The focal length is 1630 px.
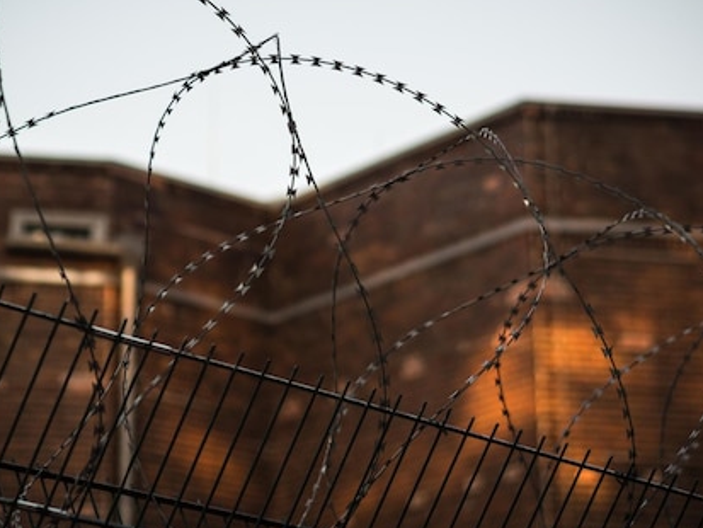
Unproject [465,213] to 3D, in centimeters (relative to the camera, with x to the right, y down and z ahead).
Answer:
(114, -50, 1635)

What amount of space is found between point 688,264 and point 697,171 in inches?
40.4

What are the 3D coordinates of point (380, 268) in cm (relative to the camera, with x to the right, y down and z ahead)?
(30, 4, 1701)

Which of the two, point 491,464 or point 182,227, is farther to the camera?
point 182,227

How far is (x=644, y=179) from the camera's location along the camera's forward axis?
16128mm

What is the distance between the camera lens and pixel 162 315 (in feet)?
55.7

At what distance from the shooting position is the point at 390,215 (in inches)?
673

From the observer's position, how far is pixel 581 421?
49.0 ft

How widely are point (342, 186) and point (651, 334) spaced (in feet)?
13.1

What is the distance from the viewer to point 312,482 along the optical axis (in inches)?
666

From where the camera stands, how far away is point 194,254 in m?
17.6

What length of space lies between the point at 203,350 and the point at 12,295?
1992mm

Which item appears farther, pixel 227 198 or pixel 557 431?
pixel 227 198

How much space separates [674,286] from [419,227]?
2661 millimetres

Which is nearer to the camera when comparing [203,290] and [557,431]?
[557,431]

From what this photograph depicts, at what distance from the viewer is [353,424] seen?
1674 cm

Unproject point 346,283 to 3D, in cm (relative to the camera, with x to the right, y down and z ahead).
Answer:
(-5, 21, 1722)

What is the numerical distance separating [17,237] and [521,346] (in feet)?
16.8

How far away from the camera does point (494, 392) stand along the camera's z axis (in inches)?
599

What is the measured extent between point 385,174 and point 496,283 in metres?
2.17

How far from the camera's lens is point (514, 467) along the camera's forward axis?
47.7 feet
